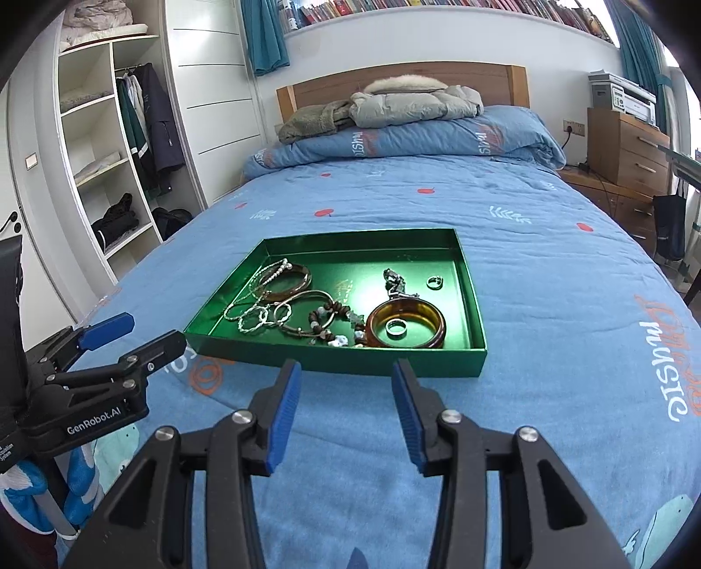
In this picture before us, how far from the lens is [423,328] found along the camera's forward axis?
0.255 m

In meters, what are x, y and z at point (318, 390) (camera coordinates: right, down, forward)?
(-0.024, 0.082, 0.219)

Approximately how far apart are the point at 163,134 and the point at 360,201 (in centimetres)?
122.8

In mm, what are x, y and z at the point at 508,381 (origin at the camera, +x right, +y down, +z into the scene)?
(135, 73, 188)

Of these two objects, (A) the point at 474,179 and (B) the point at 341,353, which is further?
(A) the point at 474,179

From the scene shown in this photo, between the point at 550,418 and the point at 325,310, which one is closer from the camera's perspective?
the point at 550,418

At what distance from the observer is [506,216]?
0.446m

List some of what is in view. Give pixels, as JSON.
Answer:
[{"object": "translucent amber bangle", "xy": [405, 326]}]

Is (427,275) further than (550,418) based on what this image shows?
Yes

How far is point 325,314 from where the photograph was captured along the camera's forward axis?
0.957ft

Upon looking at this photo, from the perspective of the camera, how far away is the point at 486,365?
0.678 ft

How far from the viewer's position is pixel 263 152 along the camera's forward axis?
1205 mm

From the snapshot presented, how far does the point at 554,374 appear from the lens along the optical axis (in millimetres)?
178

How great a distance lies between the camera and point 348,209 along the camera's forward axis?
1.828ft

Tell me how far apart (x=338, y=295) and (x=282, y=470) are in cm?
20.6

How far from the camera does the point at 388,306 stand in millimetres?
271

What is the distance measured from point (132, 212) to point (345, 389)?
144.8 centimetres

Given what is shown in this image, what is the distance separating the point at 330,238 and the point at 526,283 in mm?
284
